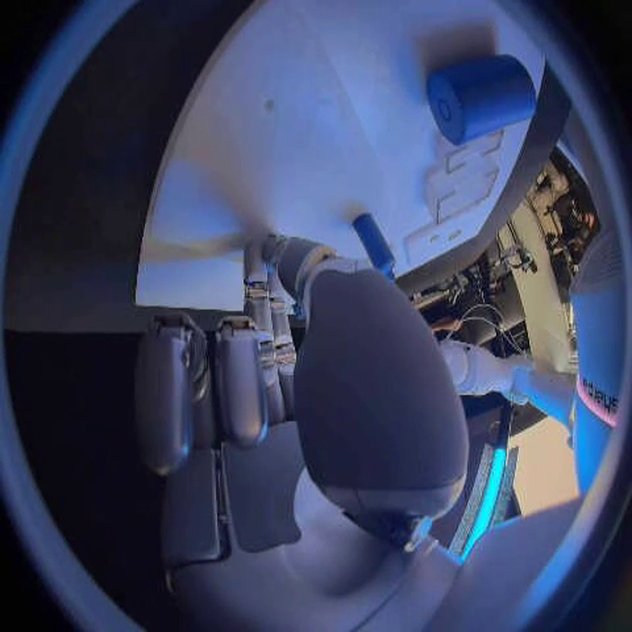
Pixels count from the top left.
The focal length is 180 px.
How far away from the viewer does the surface at (x=368, y=175) sit in inches? A rough figure will do. Approximately 4 in
The surface at (x=333, y=146) vs the surface at (x=194, y=245): is the first one nearer the camera? Yes or no? Yes
Please verify whether the lens is less than 2.1 in from the surface at (x=186, y=227). Yes or no? No
So how far away from us is the surface at (x=407, y=196) in this picture in inches? A rough figure will do. Approximately 5 in
Give me the range from the camera to the surface at (x=357, y=132). Use inches. A rough figure will do. Approximately 3 in
what is distance between the surface at (x=407, y=196) and the surface at (x=357, y=132)
Use inches. A rough figure will do. Approximately 3 in
For the log: distance between the surface at (x=368, y=175) and the surface at (x=194, y=245) in inches? A rough figure will do. Approximately 5 in
Please report the distance between the lens and the surface at (x=375, y=146). Use inches. A rough figure will do. Approximately 3 in
